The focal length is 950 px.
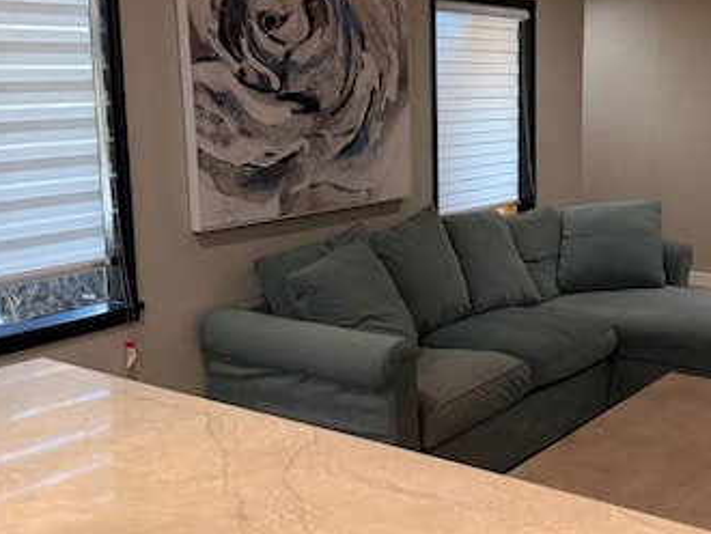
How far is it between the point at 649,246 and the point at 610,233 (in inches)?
7.9

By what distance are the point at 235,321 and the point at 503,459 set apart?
1.05 m

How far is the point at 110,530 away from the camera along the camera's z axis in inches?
47.6

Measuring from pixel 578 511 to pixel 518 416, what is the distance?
2.26m

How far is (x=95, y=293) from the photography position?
3271mm

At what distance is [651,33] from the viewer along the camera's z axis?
6.57 m

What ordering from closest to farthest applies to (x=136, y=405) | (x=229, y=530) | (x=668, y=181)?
(x=229, y=530)
(x=136, y=405)
(x=668, y=181)

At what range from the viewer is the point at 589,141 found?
7044 millimetres

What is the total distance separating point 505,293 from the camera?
13.7 ft

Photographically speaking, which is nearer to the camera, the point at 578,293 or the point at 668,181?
the point at 578,293

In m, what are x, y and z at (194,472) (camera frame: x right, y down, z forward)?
(-0.22, 0.28, 1.36)

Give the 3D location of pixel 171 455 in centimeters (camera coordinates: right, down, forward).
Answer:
(-26, 27, 142)

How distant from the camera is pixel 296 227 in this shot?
3.85 m

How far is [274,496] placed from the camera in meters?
1.27

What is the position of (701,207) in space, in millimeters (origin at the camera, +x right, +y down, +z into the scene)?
(2472, -419, 6537)

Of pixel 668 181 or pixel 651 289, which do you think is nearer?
pixel 651 289

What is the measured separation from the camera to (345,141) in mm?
3889

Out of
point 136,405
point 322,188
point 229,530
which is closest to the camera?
point 229,530

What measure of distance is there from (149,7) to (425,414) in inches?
63.2

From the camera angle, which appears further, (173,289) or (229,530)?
(173,289)

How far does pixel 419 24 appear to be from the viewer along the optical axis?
13.9 feet

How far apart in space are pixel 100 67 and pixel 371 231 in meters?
1.47

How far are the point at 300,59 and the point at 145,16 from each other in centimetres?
67
